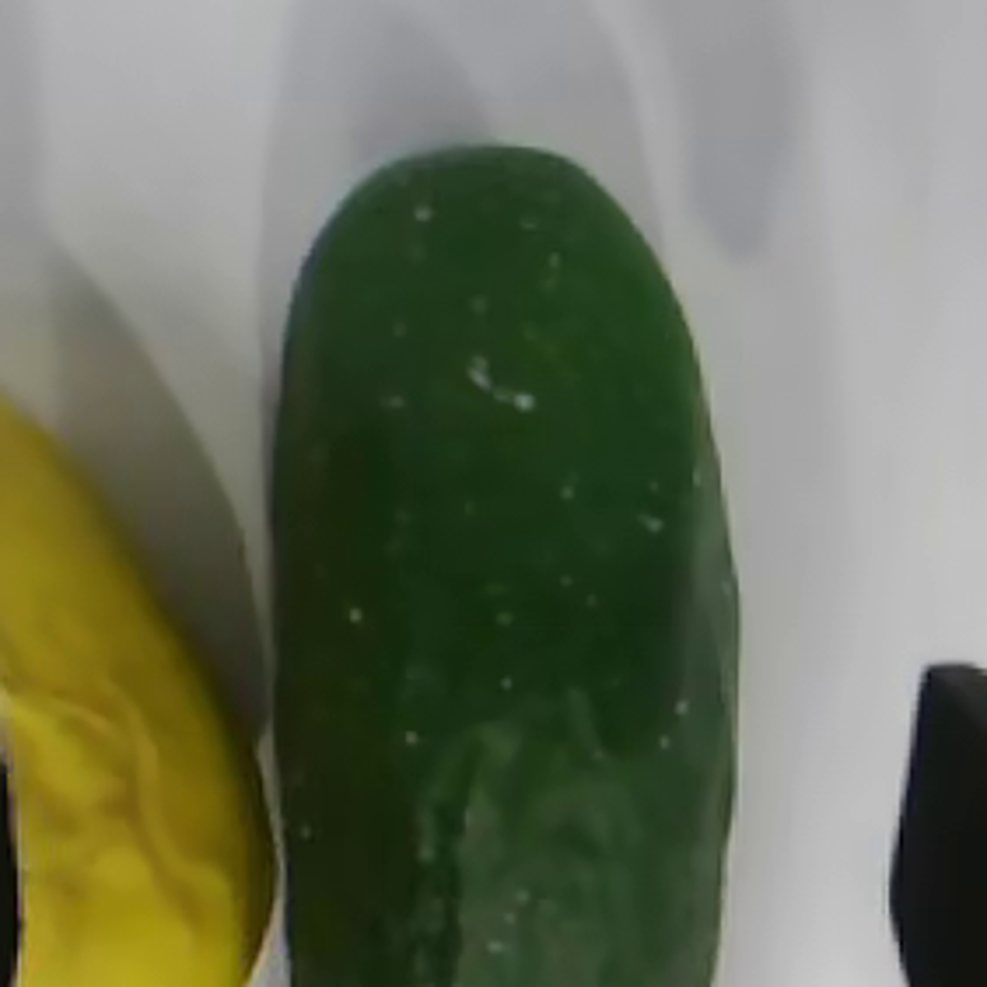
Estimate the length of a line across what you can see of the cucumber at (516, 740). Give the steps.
Physical size ≈ 4.0 cm
Endpoints: (274, 740), (736, 740)
Apparent size = 736 − 274 = 462 px
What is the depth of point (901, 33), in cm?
16.0
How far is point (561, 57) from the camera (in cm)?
16.3
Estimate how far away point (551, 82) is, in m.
0.164
